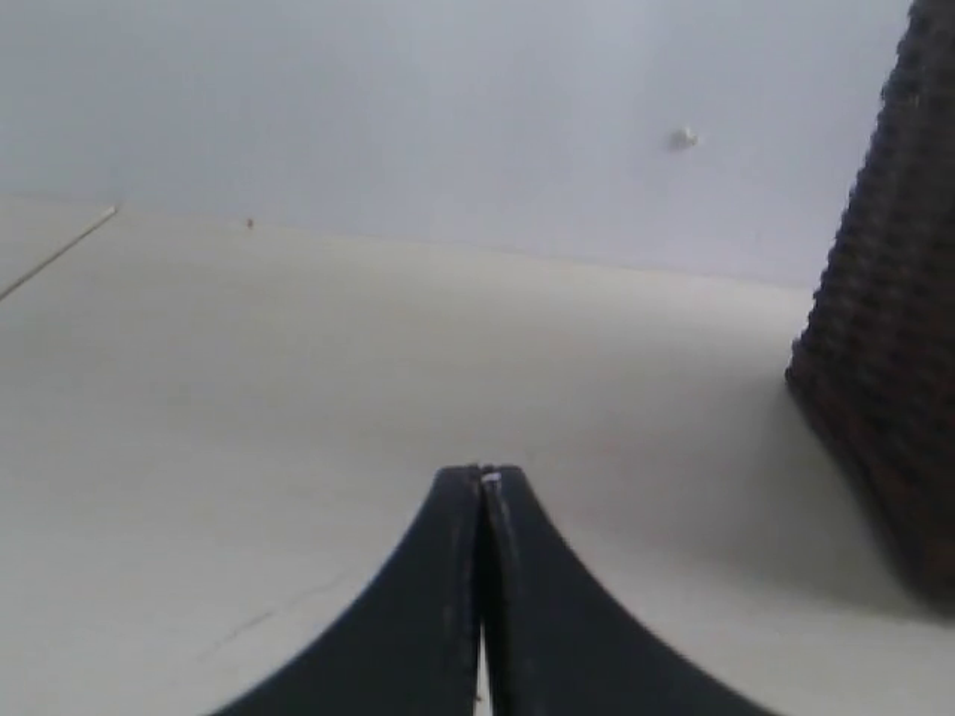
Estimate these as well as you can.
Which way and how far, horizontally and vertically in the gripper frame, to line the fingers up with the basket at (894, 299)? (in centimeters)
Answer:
Move the gripper 23.6 cm to the right and 6.2 cm down.
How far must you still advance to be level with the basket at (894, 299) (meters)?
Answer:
0.298 m in the pointing direction.
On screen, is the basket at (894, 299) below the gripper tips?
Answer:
No.
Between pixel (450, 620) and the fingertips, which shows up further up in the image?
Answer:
The fingertips are further up in the image.
